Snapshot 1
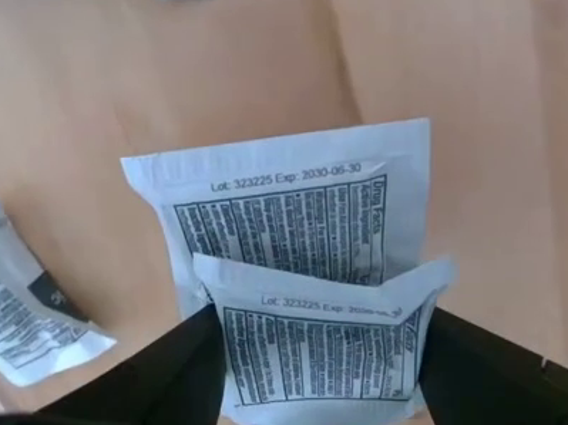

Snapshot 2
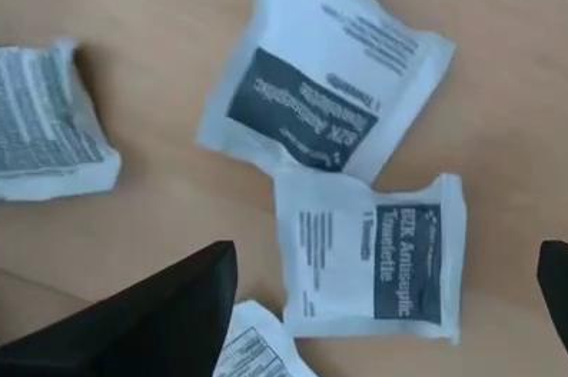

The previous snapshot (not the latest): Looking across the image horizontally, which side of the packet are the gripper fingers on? right
